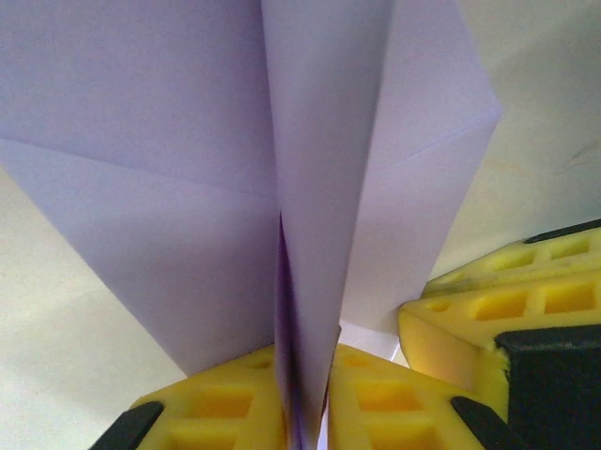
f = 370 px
Query: What's the hand-relative offset to the pale lilac paper plane at (163, 126) in inches? No need to be exact.
Result: left by 1; up by 2; forward by 0
